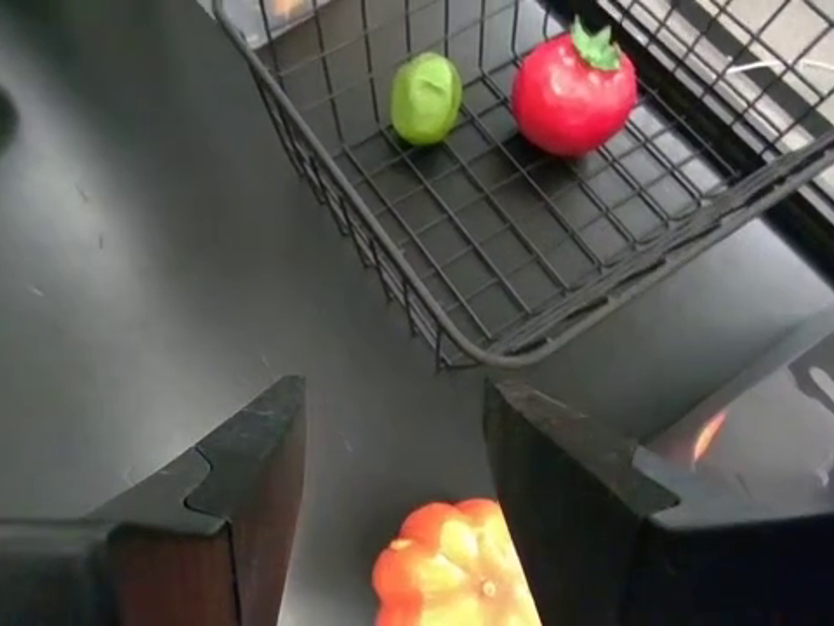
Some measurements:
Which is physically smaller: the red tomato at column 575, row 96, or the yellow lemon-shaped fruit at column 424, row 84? the yellow lemon-shaped fruit
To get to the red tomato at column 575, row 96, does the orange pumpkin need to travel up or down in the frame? up
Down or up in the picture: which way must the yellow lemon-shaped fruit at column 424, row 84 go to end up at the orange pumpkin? down
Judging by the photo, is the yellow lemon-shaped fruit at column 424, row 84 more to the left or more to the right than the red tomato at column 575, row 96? left
